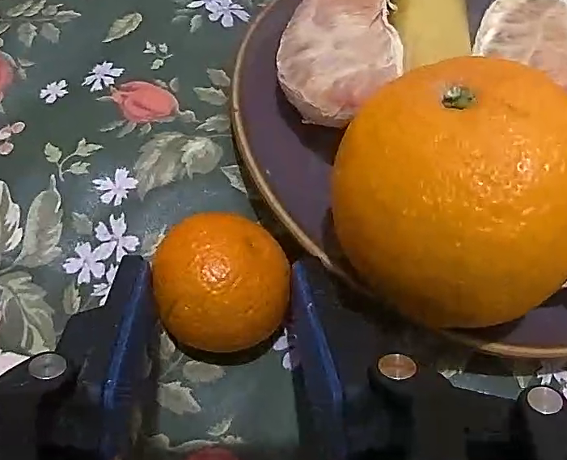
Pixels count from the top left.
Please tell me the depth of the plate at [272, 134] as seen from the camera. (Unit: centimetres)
15.6 centimetres
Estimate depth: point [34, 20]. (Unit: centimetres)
17.6 centimetres
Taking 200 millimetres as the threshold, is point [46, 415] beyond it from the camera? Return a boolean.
False
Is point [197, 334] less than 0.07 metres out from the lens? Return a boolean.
False
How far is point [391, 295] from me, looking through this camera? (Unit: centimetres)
10.9 centimetres
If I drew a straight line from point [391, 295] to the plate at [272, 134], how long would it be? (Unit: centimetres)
7.0 centimetres
